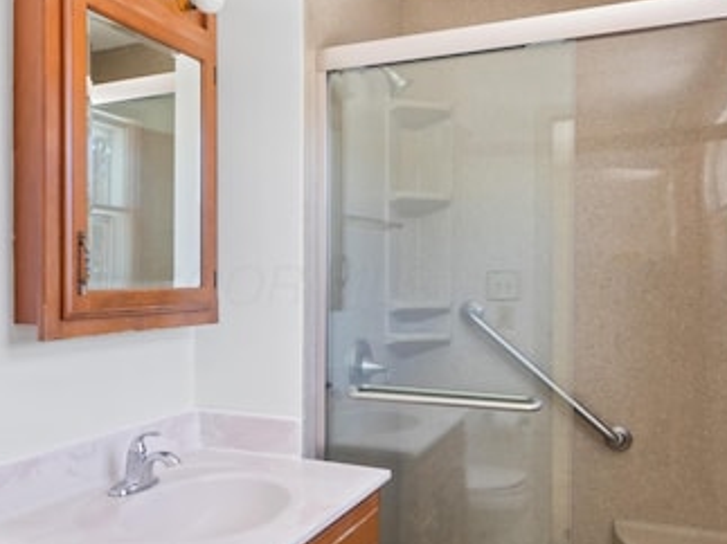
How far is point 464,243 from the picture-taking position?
186 cm

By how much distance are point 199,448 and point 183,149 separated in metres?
0.81

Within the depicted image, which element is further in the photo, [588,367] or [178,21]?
[588,367]

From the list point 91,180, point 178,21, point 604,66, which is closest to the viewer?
point 91,180

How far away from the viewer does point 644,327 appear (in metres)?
2.27

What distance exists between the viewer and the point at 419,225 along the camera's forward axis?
75.0 inches

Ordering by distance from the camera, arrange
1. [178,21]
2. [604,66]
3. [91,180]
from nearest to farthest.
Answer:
[91,180] < [178,21] < [604,66]

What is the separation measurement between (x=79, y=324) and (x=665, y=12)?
1.49m

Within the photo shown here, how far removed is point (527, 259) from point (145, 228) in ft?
3.19

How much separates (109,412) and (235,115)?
2.84ft

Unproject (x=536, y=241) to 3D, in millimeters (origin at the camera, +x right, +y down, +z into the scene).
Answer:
(437, -77, 1831)

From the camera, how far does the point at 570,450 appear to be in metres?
1.94

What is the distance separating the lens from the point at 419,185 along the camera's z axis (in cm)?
192

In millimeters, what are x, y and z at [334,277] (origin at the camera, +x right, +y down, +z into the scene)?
(-90, 17, 1921)

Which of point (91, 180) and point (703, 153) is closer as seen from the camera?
point (91, 180)

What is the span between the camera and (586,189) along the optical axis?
2.21 metres

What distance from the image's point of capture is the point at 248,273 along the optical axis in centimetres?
186

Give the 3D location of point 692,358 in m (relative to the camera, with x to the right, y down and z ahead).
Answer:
(1.01, 0.27, 2.26)

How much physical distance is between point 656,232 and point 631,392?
51 centimetres

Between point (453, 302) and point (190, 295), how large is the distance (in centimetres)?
70

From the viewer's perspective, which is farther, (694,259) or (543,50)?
(694,259)

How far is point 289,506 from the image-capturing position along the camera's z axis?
138cm

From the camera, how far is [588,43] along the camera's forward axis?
1.78m
